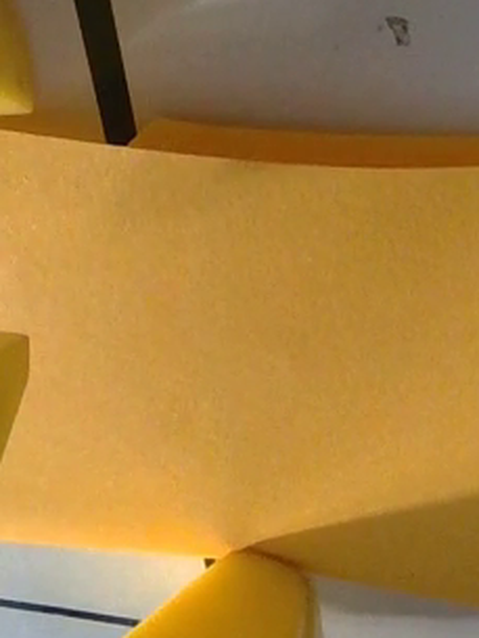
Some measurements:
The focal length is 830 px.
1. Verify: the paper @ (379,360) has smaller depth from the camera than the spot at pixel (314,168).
No.
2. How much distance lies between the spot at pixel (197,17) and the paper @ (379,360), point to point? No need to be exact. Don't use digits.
Five centimetres.
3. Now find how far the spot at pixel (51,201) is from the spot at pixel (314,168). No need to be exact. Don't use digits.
Three centimetres.
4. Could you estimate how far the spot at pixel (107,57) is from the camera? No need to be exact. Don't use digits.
Nine centimetres.
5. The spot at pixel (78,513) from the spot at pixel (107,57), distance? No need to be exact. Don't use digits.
Ten centimetres.
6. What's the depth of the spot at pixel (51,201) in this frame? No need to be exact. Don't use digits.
Ten centimetres.
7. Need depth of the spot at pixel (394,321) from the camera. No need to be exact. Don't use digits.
Eleven centimetres.
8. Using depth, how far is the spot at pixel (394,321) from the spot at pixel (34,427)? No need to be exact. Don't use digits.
Seven centimetres.
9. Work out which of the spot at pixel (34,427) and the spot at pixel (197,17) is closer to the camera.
The spot at pixel (197,17).
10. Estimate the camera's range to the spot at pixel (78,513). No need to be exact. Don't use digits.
Sixteen centimetres.
